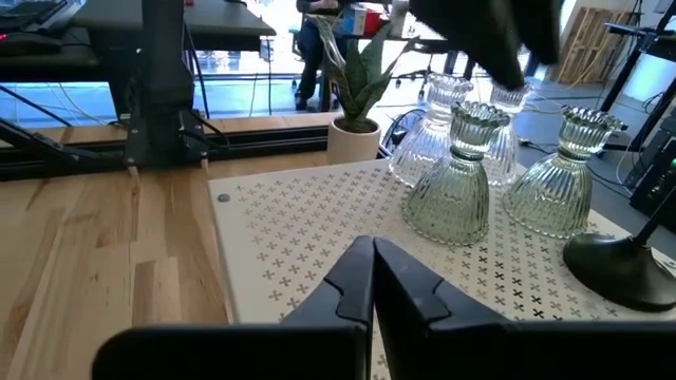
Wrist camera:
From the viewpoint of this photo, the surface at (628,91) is 386.0cm away.
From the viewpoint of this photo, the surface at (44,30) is 80.2cm away.
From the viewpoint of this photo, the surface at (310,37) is 262.9cm away.
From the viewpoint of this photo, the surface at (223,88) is 324.7cm away.
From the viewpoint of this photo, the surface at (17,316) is 32.5cm away.
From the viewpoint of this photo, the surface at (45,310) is 33.3cm away.
